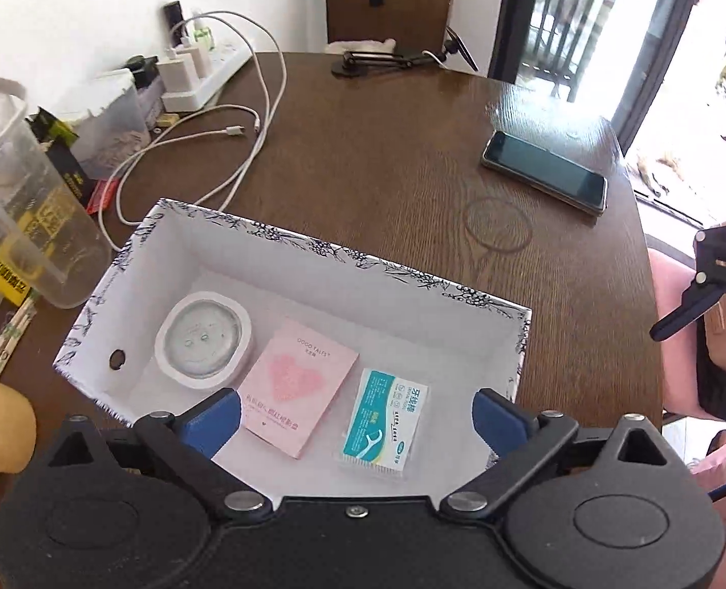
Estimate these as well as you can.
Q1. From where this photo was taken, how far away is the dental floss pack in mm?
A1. Roughly 251 mm

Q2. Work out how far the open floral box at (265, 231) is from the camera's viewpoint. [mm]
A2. Roughly 247 mm

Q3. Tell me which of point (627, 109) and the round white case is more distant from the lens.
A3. Point (627, 109)

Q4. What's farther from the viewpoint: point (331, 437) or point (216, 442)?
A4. Point (331, 437)

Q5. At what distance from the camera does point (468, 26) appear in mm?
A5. Roughly 1001 mm

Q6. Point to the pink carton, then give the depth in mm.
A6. (298, 386), 266 mm

